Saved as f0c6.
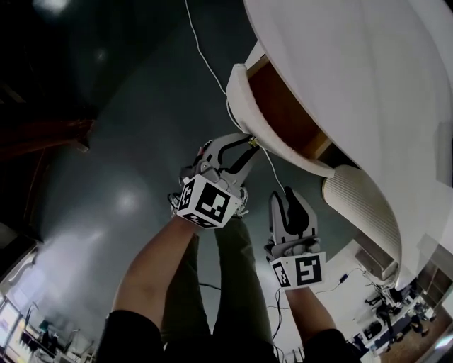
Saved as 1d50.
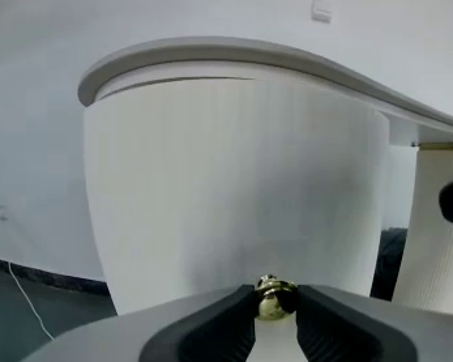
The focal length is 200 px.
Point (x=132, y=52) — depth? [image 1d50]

15.4cm

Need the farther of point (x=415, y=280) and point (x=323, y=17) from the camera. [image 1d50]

Point (x=323, y=17)

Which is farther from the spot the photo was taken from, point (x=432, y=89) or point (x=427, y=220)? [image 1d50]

Point (x=432, y=89)

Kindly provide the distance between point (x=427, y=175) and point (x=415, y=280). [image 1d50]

36.5cm

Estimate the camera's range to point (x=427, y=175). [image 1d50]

41.7cm

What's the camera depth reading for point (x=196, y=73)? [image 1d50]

16.9cm

